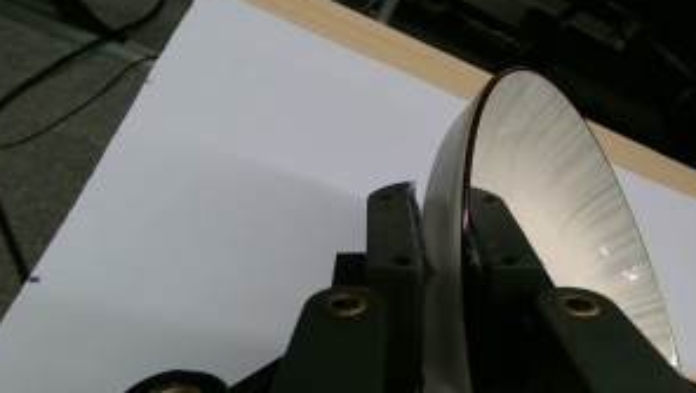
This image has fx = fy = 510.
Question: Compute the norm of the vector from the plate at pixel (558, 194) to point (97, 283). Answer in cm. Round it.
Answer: ~18 centimeters.

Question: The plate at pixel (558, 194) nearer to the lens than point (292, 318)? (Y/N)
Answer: Y.

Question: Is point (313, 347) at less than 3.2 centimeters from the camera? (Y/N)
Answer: N.

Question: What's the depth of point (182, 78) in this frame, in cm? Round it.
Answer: ~30 centimeters.

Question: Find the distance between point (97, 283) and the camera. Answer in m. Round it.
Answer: ~0.20 meters.

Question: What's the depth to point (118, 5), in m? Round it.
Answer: ~1.40 meters.

